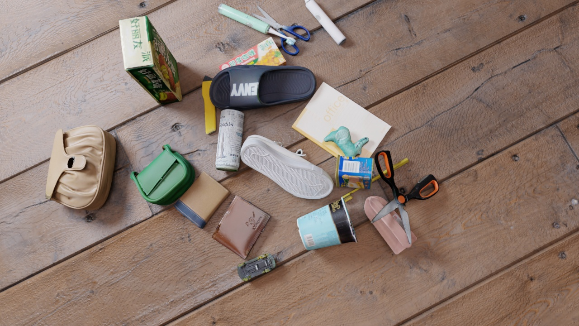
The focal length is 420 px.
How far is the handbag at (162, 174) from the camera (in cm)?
100.7
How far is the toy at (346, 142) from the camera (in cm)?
101.6
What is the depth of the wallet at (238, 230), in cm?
100.0
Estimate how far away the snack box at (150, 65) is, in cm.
95.2
